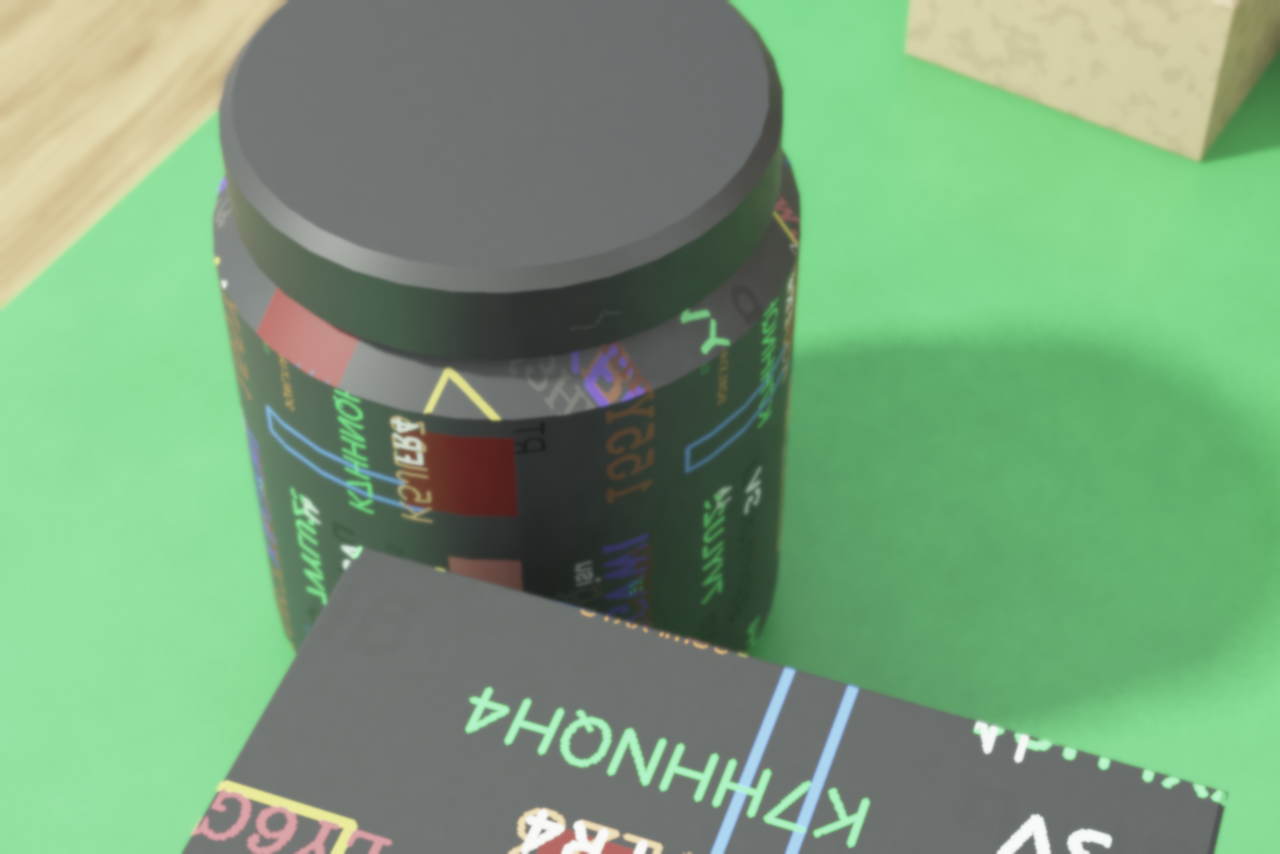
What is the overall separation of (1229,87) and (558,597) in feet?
0.619

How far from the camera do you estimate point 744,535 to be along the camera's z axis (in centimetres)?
32.4

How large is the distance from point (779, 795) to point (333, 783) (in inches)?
1.93

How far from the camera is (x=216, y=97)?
5.583 feet

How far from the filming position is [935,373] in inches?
15.60

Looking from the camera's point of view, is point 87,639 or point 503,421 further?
point 87,639

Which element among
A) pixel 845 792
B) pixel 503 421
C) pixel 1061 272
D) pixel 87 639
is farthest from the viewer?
pixel 1061 272

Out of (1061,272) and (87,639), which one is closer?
(87,639)

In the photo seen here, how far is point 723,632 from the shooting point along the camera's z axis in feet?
1.098

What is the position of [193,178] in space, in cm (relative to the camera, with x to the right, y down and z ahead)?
(-8.1, -4.5, 43.0)

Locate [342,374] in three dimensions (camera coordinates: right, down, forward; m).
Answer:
(-0.036, -0.006, 0.287)

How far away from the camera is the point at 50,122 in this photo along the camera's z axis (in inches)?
66.23

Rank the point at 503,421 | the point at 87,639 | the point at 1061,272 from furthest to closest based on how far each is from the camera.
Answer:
the point at 1061,272 → the point at 87,639 → the point at 503,421

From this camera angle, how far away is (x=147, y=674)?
1.158ft

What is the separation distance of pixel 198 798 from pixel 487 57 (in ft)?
0.379

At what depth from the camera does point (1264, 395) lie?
39.3 centimetres

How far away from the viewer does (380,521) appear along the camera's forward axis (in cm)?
30.2

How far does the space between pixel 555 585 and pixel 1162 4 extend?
0.579ft

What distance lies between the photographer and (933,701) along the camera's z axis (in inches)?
13.76

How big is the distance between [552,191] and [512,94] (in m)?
0.019

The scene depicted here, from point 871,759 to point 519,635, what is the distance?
4.3cm

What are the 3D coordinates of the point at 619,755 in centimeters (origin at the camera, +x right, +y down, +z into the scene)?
(-0.2, 3.7, 26.3)
